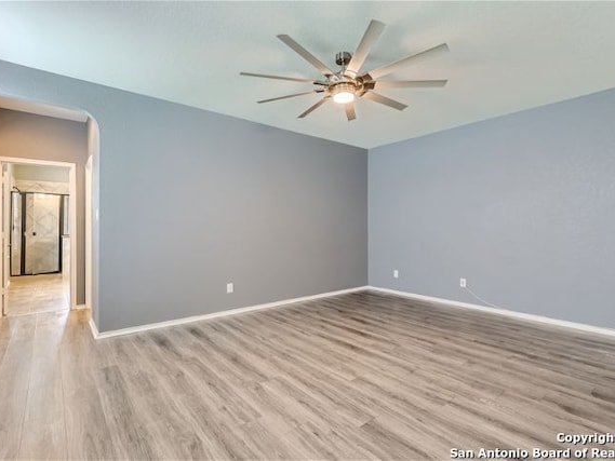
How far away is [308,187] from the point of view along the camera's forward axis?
4856 millimetres

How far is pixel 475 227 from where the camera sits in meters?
4.25

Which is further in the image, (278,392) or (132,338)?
(132,338)

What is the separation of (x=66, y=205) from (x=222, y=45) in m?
7.72

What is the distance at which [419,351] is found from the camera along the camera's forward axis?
279cm

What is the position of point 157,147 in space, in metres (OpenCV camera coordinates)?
(-1.70, -0.94, 3.50)

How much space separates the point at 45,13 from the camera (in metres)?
2.08

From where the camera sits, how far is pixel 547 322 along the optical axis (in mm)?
3560

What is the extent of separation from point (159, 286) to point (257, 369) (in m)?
1.72

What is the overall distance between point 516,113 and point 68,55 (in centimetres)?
480

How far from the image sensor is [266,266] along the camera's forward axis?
14.3 ft

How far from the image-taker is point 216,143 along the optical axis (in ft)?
12.9

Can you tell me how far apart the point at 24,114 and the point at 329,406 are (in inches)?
199

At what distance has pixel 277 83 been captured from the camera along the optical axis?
303cm

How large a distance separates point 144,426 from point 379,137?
4.63 metres

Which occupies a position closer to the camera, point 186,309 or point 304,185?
point 186,309

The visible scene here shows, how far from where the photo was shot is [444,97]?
3371 millimetres

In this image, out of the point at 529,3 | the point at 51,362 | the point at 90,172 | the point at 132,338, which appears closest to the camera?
the point at 529,3

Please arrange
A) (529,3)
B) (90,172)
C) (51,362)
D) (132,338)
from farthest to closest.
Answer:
(90,172)
(132,338)
(51,362)
(529,3)

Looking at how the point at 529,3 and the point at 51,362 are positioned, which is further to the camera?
the point at 51,362

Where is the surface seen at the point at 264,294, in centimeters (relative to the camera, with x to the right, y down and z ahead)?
(-60, 90, 433)

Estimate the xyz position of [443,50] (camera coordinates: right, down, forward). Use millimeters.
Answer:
(840, -1111, 1872)

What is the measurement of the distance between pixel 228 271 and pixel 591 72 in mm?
4362
